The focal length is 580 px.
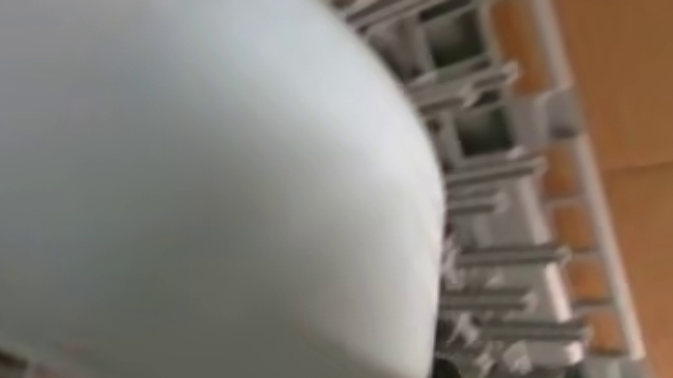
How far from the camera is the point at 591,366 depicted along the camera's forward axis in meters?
0.387

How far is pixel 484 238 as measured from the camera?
379 mm

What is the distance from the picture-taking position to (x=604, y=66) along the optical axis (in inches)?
19.26

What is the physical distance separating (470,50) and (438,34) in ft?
0.074

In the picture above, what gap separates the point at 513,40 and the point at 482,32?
20mm

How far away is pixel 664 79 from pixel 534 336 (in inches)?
10.21

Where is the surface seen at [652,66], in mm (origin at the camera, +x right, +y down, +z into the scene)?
(266, -103, 464)

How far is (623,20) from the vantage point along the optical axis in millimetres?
467

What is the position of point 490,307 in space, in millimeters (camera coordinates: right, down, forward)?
(102, 79, 374)

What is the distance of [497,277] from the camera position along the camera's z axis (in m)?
0.388

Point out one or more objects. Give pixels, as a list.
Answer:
- bowl (100, 134)

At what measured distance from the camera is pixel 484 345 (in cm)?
37.4

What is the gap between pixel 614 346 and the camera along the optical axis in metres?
0.376

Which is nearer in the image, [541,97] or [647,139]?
[541,97]

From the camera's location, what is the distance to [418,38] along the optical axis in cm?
36.6

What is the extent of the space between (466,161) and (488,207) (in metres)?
0.036
